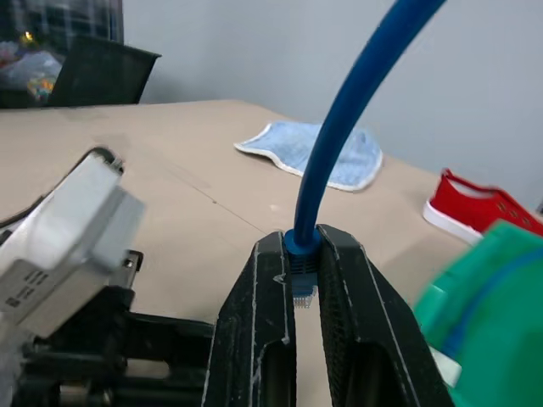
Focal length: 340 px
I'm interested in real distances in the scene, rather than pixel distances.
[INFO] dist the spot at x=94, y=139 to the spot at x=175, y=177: 154 mm
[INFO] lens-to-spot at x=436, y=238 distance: 372 mm
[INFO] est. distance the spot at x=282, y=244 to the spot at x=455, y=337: 198 mm
